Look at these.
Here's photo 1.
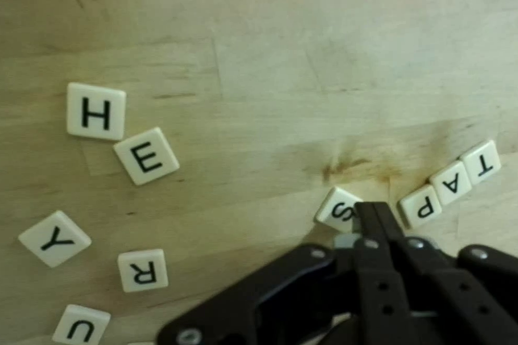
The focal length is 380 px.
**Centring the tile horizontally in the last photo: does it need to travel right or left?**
right

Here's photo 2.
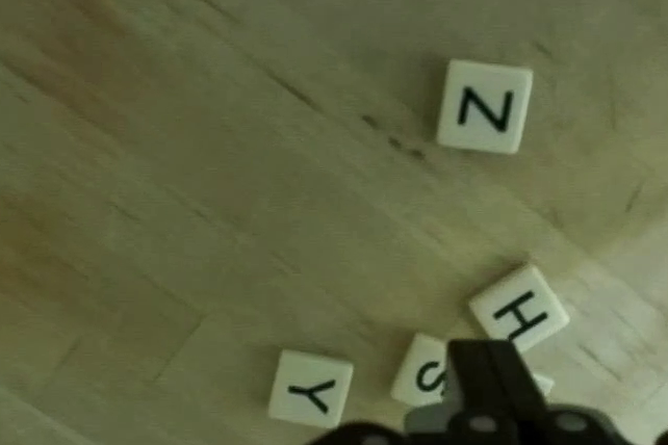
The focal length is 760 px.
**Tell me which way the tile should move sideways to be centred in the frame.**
left

